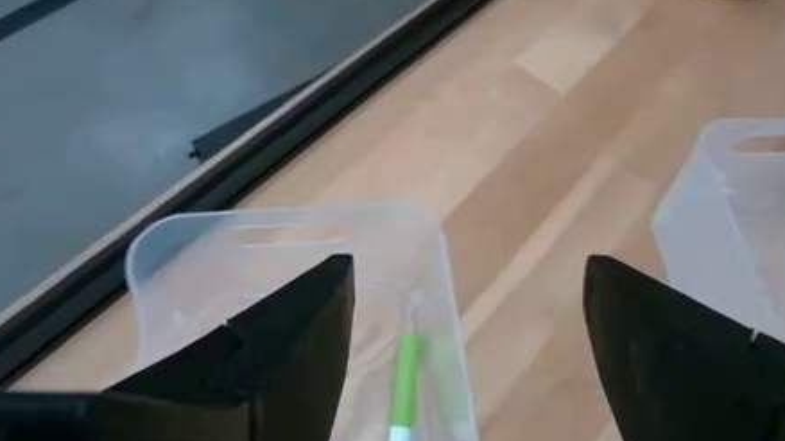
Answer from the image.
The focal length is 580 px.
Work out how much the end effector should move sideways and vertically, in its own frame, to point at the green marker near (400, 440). Shift 1.8 cm to the left and 16.3 cm down.
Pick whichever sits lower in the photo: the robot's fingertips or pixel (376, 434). In the photo, pixel (376, 434) appears lower than the robot's fingertips.
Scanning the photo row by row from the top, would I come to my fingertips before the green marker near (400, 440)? Yes.
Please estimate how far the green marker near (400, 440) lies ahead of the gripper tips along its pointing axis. About 12.5 cm, forward only.
